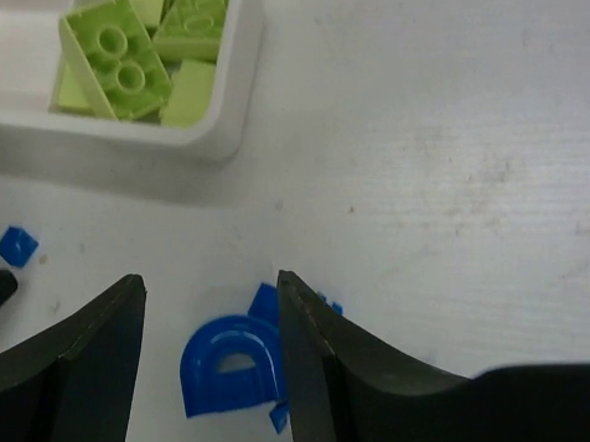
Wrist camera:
If a card slides sideways across the lens and the yellow-green lego near (x=109, y=55) is still visible after the tiny blue brick near (x=16, y=247) is hidden, which side did the card come from, right or left? left
If the tiny blue brick near (x=16, y=247) should be pushed away from the yellow-green lego near (x=109, y=55), do the fingers go on its left or right side in the camera image? right
